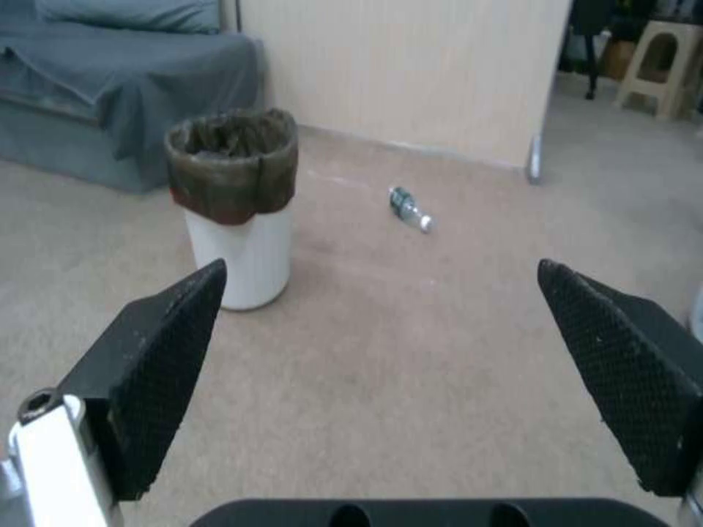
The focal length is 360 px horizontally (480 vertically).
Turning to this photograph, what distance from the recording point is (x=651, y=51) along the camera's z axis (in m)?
2.541

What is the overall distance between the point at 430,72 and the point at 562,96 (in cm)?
174.3

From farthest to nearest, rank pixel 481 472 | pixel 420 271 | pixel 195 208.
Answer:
pixel 420 271 > pixel 195 208 > pixel 481 472

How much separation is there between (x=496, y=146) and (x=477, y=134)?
0.084 meters

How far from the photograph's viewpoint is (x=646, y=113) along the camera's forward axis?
2.400 meters

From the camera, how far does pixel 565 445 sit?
0.542 meters

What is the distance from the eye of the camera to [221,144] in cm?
77.3

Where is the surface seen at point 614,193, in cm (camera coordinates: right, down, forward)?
(96.2, -19.8, 131.0)

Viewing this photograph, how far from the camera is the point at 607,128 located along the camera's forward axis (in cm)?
203.1

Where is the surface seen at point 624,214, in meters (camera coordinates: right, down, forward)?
(0.890, -0.125, 1.170)

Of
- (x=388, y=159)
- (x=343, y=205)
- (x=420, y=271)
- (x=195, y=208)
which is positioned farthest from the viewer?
(x=388, y=159)

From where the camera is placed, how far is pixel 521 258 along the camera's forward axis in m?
0.937

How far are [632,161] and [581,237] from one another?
2.883 feet

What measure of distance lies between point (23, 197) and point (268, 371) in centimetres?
94.8

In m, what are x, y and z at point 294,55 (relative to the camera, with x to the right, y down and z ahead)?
(-0.266, -0.709, 1.613)

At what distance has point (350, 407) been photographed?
57.3 cm

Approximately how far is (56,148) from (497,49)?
5.091ft

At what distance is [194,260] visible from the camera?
2.821ft

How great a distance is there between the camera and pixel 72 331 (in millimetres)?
666

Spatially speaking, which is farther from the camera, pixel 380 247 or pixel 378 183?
pixel 378 183

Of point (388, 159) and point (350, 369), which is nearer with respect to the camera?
point (350, 369)

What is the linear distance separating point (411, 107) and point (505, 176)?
45.8 centimetres

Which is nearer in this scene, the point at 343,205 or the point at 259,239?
the point at 259,239
